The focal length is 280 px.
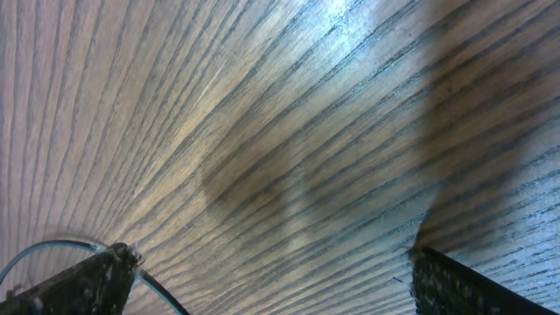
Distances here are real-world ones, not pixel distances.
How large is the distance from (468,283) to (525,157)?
3.7 cm

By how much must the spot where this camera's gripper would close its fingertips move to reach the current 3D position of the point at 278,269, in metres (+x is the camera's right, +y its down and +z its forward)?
(0.001, 0.018, 0.036)

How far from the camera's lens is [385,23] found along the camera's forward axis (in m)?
0.076

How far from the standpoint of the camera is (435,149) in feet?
0.276

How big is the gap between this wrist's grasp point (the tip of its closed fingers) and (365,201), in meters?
0.037

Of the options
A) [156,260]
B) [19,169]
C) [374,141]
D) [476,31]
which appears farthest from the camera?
[19,169]

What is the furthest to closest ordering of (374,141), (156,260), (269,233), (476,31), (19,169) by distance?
1. (19,169)
2. (156,260)
3. (269,233)
4. (374,141)
5. (476,31)

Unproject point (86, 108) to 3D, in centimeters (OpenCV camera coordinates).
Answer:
(-9.4, -2.4, 13.8)

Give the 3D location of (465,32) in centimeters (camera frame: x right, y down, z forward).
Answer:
(4.7, -3.1, 7.0)

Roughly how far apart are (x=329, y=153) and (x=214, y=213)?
0.212 feet

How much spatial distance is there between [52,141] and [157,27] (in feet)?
0.357

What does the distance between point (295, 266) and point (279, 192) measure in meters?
0.038

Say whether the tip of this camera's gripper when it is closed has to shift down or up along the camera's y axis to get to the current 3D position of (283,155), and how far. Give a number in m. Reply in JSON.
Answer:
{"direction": "up", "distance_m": 0.035}

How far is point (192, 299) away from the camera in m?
0.171

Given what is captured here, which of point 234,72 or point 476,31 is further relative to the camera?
point 234,72

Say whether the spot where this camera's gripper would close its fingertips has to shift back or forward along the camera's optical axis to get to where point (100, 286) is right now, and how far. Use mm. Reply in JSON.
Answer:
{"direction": "back", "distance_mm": 19}

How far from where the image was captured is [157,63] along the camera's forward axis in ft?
0.362

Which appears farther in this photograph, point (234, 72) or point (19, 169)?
point (19, 169)

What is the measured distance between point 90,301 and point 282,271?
7.9 cm

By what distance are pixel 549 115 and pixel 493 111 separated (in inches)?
0.45

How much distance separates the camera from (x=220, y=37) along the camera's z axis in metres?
0.096

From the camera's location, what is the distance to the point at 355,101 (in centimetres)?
8.7

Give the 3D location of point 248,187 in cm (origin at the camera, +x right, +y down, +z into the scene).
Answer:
(-1.2, 1.3, 11.8)

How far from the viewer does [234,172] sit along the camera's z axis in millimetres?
118

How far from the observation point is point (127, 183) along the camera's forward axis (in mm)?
149

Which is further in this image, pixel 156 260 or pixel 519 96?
pixel 156 260

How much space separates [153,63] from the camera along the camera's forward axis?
111 millimetres
